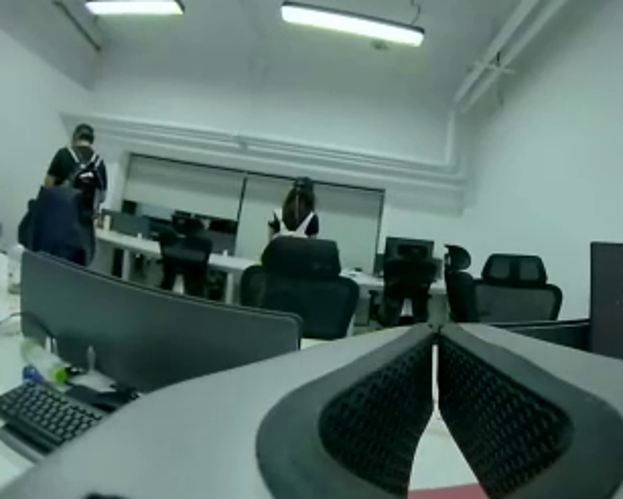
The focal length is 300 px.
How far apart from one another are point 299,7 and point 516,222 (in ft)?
8.31

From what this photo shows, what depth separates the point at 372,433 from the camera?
0.09 m

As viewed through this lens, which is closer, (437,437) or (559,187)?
(437,437)

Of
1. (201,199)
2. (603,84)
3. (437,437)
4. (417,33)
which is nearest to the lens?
(437,437)

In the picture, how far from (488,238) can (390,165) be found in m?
1.33

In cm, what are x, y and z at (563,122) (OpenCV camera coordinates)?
(169.7, -84.0, 150.1)

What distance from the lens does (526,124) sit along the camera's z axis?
199.3 cm

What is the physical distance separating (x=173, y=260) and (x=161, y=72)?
8.271 ft

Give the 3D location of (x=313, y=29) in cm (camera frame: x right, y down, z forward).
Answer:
(-13.9, -231.6, 286.4)

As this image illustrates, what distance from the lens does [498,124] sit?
2538 millimetres

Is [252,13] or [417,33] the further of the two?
[252,13]

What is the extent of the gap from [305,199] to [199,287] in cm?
124.5

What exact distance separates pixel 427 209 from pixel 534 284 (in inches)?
91.79

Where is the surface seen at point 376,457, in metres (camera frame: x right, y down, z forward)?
(0.015, 0.063, 0.088)

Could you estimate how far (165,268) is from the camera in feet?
9.70

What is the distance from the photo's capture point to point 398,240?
3028 millimetres

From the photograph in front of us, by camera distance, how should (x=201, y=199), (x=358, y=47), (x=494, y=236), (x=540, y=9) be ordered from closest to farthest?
(x=540, y=9)
(x=494, y=236)
(x=358, y=47)
(x=201, y=199)

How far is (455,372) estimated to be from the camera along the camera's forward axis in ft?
0.32

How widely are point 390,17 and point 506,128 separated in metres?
1.65

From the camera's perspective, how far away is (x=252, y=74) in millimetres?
3440

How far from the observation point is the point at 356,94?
321.5 cm

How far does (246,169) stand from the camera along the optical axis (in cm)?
394.4

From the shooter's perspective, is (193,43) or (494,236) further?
(193,43)
